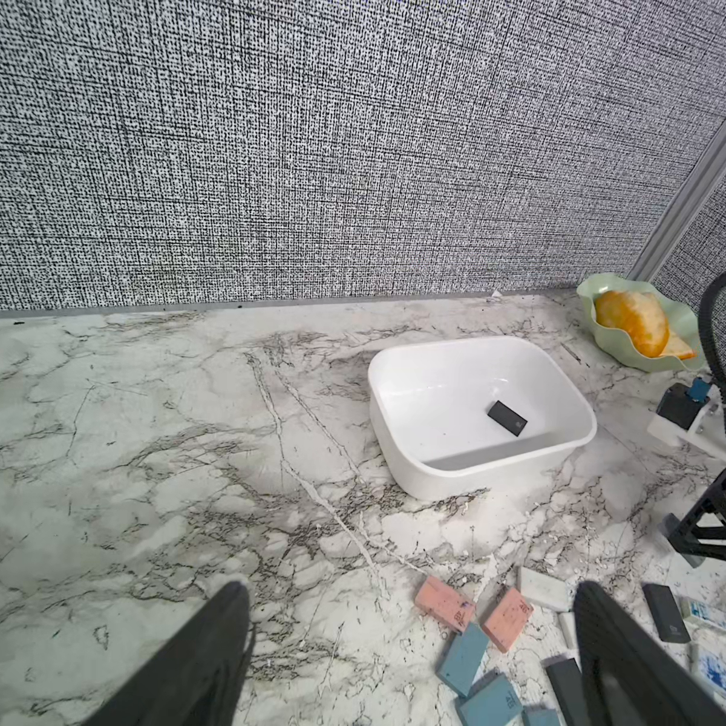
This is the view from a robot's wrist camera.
- Quick one: tapping the pink eraser @ (x=509, y=616) to move it nearer the black eraser @ (x=659, y=596). left or right side, as seen in the image?
= left
- Is it untrue that the black eraser @ (x=659, y=596) is not left of the pink eraser @ (x=509, y=616)?
= no
